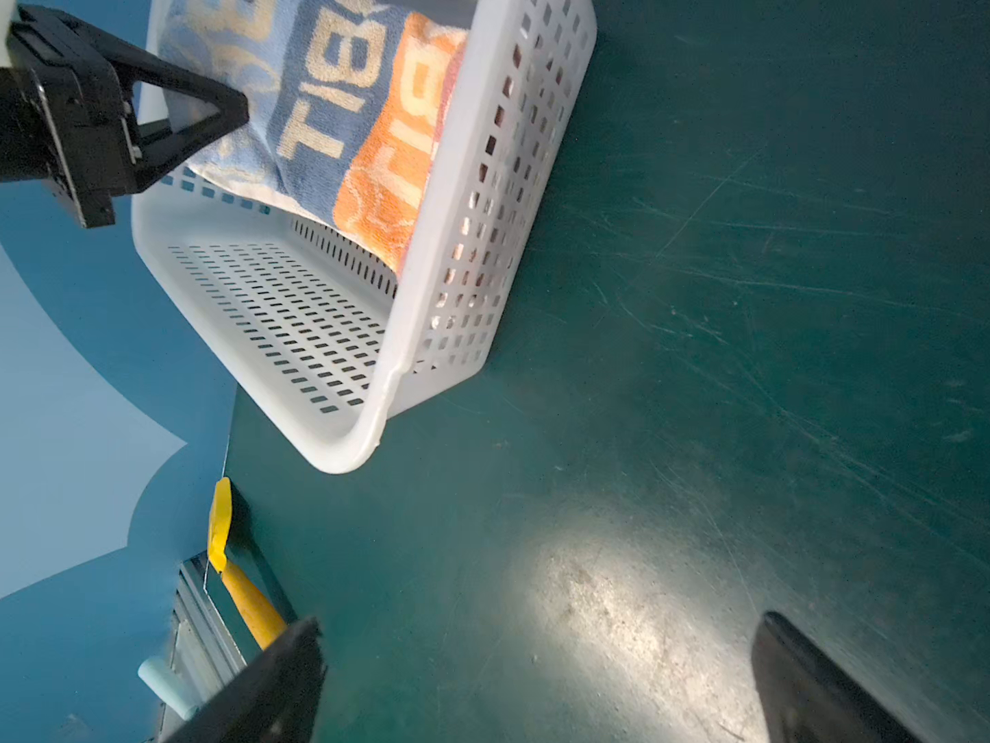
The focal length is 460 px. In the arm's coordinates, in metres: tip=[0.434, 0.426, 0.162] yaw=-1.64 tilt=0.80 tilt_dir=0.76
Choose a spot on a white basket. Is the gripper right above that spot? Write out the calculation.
White basket: pixel (338, 347)
Going straight down, the gripper lands at: (709, 516)
Offset right in the image ≈ -0.193 m
Offset up in the image ≈ 0.079 m
Image right, in the arm's axes = (cos(yaw), sin(yaw)) = (cos(-1.64), sin(-1.64)) = (-0.069, -0.998)
Image up, in the arm's axes = (-sin(yaw), cos(yaw)) = (0.998, -0.069)
Move = offset right × image right + offset up × image up = -0.193 × (-0.069, -0.998) + 0.079 × (0.998, -0.069) = (0.092, 0.187) m
Goal = tip + move = (0.434, 0.426) + (0.092, 0.187) = (0.526, 0.613) m
Length of the move = √(0.092² + 0.187²) = 0.208 m
Lined up (within 0.02 m)? 0.208 ≥ 0.02, so no
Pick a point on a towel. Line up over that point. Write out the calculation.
Towel: pixel (342, 70)
Going straight down, the gripper lands at: (709, 516)
Offset right in the image ≈ -0.189 m
Offset up in the image ≈ 0.233 m
Image right, in the arm's axes = (cos(yaw), sin(yaw)) = (cos(-1.64), sin(-1.64)) = (-0.069, -0.998)
Image up, in the arm's axes = (-sin(yaw), cos(yaw)) = (0.998, -0.069)
Move = offset right × image right + offset up × image up = -0.189 × (-0.069, -0.998) + 0.233 × (0.998, -0.069) = (0.246, 0.173) m
Goal = tip + move = (0.434, 0.426) + (0.246, 0.173) = (0.680, 0.599) m
Length of the move = √(0.246² + 0.173²) = 0.301 m
Lined up before the move (within 0.02 m)? 0.301 ≥ 0.02, so no
